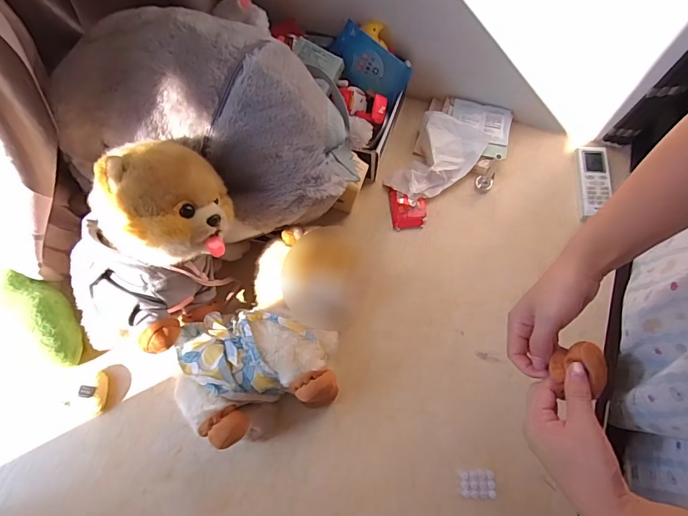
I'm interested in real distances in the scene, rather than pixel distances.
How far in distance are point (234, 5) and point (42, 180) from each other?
1.059 feet

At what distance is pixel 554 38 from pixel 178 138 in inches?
19.39

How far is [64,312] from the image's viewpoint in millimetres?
560

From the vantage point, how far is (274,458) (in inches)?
21.53

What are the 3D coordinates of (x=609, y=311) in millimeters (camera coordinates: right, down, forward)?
(374, 76, 565)

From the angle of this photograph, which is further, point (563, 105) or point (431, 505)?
point (563, 105)

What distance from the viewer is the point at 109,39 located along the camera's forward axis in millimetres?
441

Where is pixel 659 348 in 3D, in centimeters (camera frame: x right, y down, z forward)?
(40.7, 11.6, 51.5)

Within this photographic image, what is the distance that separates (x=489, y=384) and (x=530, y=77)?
0.453m

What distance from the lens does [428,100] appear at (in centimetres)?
71.4

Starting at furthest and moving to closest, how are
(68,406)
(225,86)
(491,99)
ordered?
(491,99), (68,406), (225,86)

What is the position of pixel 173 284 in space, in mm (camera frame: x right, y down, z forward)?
(-196, 31, 483)

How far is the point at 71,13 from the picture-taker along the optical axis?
1.750ft

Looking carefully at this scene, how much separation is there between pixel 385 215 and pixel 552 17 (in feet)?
1.102

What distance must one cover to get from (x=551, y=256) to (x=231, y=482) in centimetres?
55.2

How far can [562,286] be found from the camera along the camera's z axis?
35.8 centimetres

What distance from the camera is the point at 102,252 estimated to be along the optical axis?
456 millimetres

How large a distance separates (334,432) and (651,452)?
43.9cm

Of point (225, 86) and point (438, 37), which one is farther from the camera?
point (438, 37)

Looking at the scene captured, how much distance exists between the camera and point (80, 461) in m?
0.560

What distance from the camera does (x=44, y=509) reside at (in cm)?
55.2

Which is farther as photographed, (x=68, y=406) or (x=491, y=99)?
(x=491, y=99)

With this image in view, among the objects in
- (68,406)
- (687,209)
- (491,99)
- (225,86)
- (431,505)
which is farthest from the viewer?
(491,99)
